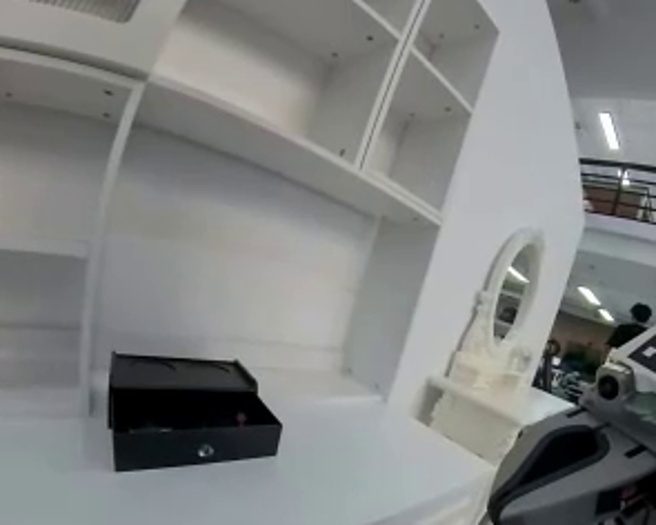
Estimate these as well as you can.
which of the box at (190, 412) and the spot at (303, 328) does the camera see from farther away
The spot at (303, 328)

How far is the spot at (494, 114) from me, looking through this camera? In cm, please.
129.5 cm

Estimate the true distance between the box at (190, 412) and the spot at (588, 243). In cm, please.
451.6 cm

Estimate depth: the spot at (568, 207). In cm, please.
191.6 cm

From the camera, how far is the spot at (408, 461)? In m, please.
0.524 m

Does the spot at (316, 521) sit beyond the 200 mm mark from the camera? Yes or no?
Yes

